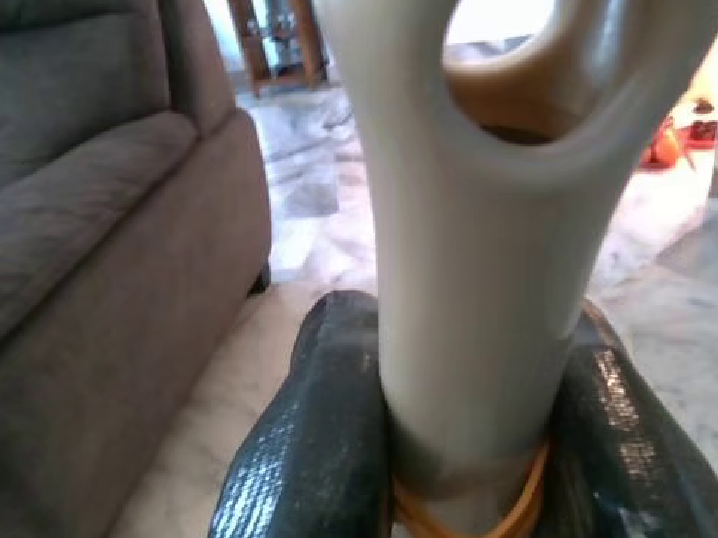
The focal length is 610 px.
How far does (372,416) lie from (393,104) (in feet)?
0.118

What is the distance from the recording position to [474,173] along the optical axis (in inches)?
2.83

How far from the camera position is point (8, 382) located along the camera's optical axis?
829mm

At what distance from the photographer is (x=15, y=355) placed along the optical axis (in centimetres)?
83.3

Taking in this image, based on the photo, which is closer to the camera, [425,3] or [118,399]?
[425,3]

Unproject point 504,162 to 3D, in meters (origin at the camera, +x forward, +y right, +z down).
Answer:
(0.072, 0.018, -0.013)

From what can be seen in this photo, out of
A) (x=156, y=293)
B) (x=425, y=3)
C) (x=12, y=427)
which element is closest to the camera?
(x=425, y=3)

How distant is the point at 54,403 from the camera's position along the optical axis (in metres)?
0.857

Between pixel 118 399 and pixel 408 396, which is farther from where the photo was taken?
pixel 118 399

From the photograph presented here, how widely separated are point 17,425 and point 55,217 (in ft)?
0.937

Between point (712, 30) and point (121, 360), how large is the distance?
3.171 feet

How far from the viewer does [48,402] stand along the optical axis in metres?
0.851

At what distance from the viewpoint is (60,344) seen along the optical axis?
861 mm

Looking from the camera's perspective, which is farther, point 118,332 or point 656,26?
point 118,332

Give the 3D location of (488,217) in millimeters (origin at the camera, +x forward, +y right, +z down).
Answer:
(72, 16, -6)

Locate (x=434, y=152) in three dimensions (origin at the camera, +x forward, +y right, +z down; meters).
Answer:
(0.072, 0.009, -0.014)

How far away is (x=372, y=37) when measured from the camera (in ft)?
0.219

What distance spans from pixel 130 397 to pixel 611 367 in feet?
3.214

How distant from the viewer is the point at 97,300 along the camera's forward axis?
0.899 metres

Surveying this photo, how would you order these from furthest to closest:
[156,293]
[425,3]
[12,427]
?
[156,293] → [12,427] → [425,3]

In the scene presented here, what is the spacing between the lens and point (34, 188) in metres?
0.929

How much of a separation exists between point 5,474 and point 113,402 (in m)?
0.158
